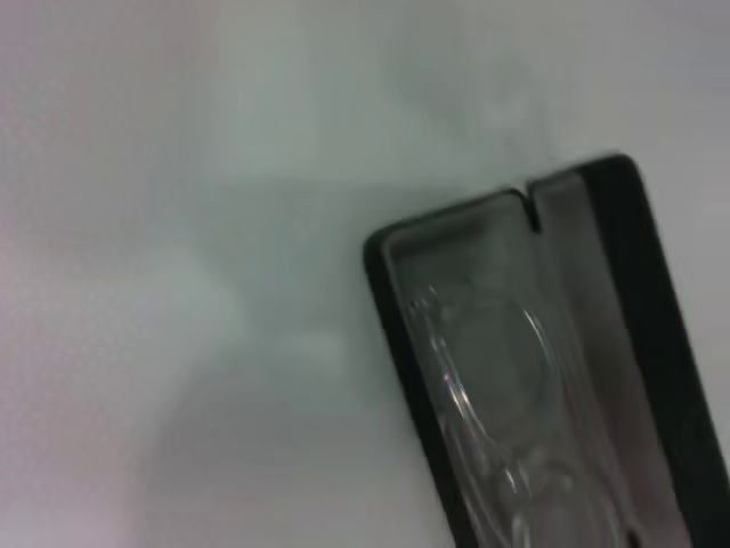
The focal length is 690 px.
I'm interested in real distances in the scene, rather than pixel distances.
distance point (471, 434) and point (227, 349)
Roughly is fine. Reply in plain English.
Between point (471, 434) and point (227, 349), the distance is 9 centimetres.
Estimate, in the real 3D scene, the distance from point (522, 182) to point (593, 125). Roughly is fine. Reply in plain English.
The estimated distance from point (593, 125) to point (522, 182) is 4 centimetres.
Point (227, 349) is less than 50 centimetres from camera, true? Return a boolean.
True
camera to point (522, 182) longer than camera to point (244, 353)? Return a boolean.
True
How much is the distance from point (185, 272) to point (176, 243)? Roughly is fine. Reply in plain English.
Measured point to point, point (185, 272) and point (176, 243) are 1 centimetre apart.
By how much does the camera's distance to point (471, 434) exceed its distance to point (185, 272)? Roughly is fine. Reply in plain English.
Along the optical axis, point (471, 434) is offset behind point (185, 272) by 4 centimetres.
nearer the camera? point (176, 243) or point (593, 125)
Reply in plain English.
Of point (176, 243) and point (593, 125), the one in front from the camera's view is point (176, 243).
